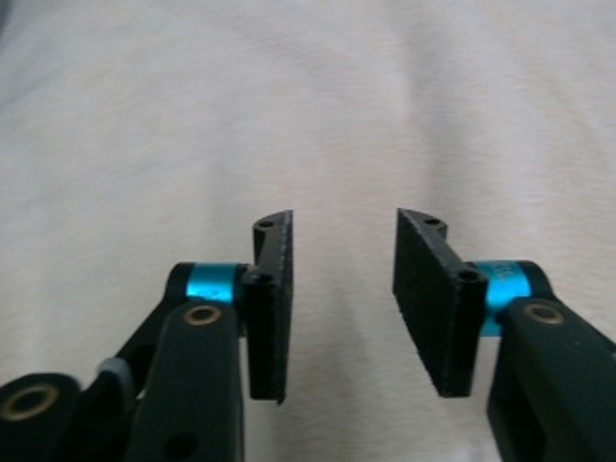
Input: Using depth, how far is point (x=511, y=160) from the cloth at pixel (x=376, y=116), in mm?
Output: Estimated: 56 mm.
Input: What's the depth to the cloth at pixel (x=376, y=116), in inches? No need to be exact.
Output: About 7 in from the camera.
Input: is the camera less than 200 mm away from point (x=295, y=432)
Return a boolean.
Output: True
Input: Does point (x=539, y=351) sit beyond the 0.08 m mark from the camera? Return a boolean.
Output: False
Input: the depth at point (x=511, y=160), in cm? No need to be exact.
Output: The camera is 16 cm from point (x=511, y=160).
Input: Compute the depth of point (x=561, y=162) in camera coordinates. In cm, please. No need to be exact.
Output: I'd estimate 16 cm.
